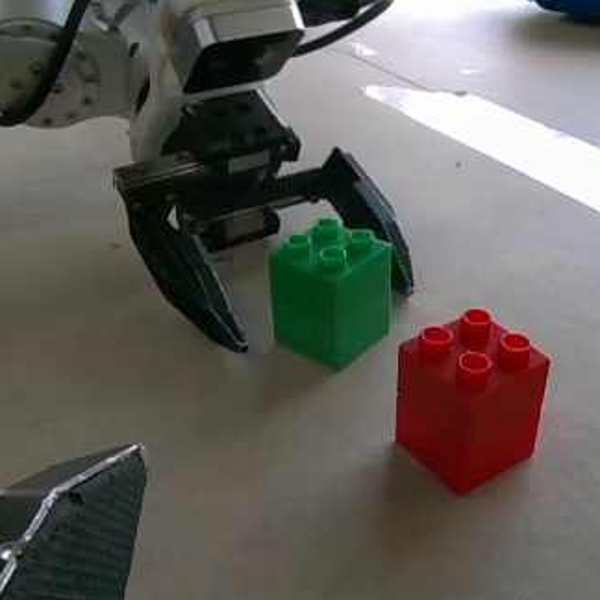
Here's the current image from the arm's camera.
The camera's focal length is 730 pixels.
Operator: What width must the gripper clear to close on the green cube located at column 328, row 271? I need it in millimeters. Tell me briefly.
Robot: About 41 mm across.
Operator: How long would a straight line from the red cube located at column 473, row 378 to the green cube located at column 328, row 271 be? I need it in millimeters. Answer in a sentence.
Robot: It's about 72 mm.
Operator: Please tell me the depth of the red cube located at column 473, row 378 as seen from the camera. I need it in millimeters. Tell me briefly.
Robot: Estimated at 189 mm.
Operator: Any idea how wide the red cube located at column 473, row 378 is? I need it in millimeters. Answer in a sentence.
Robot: It measures about 51 mm.
